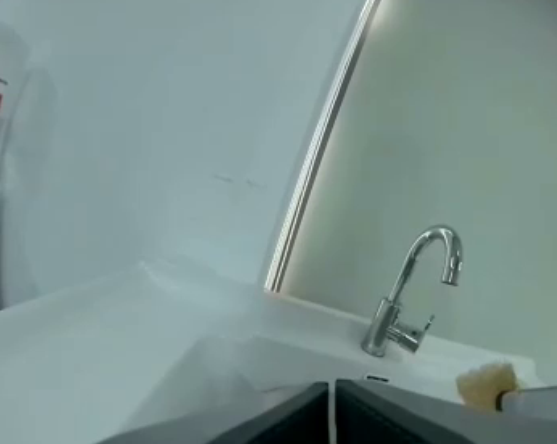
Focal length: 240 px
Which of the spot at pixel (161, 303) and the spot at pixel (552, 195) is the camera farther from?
the spot at pixel (552, 195)

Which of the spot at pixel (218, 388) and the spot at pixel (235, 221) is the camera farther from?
the spot at pixel (235, 221)

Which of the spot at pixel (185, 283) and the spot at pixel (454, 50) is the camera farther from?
the spot at pixel (454, 50)

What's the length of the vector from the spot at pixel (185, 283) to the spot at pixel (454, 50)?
0.999 m

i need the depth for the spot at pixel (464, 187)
0.561 m

